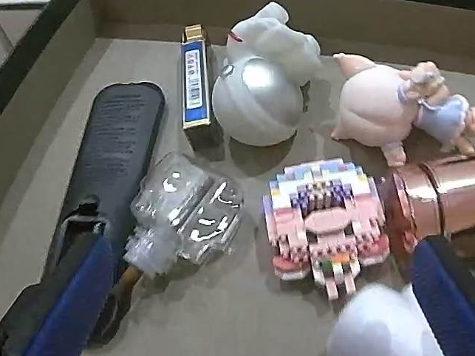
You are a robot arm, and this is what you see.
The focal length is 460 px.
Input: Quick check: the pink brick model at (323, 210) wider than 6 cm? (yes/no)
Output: no
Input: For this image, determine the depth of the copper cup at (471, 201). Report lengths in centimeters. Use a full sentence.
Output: The distance between the lens and the copper cup at (471, 201) is 16.7 cm.
